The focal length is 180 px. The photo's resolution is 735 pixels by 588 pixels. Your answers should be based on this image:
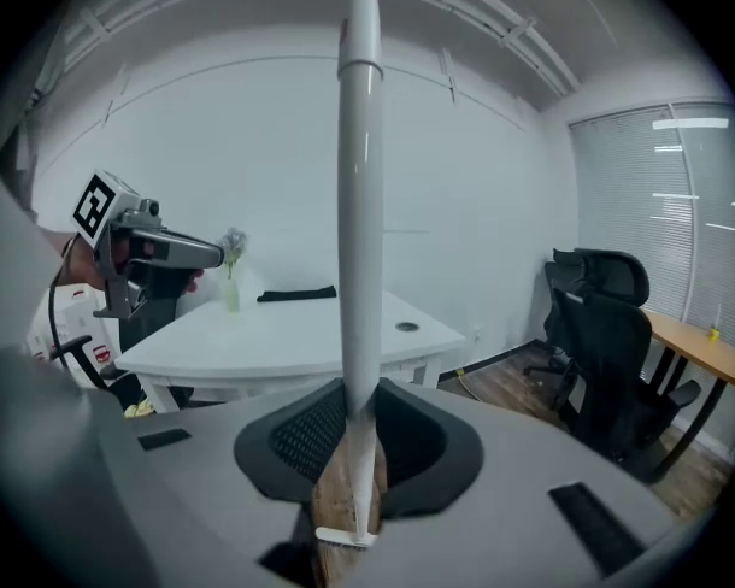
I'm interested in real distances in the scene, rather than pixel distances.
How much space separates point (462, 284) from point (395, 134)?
0.922m

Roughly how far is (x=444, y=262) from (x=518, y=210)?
0.810 metres

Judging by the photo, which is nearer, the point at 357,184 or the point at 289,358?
the point at 357,184

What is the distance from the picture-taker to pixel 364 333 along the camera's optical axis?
85 mm

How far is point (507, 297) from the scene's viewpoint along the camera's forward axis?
3.959 ft

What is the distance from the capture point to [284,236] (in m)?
0.742

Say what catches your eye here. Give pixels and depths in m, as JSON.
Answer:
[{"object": "slim white broom pole", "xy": [360, 206], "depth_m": 0.070}]

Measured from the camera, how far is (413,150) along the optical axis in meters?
0.789

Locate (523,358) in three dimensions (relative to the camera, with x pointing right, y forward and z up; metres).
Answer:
(1.463, 1.356, -0.600)

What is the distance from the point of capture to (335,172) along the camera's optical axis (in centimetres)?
73.2

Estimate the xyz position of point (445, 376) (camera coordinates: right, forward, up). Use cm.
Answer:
(56.3, 119.5, -59.5)

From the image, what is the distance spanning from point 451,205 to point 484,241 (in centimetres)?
34.2

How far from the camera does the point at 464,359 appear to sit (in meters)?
1.228

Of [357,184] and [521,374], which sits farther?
[521,374]

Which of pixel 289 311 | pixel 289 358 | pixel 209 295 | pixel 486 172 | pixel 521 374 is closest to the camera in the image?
pixel 289 358

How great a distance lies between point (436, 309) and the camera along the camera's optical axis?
3.419 feet

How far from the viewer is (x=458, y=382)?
117.8cm

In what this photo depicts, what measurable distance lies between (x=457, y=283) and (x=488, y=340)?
62.3cm
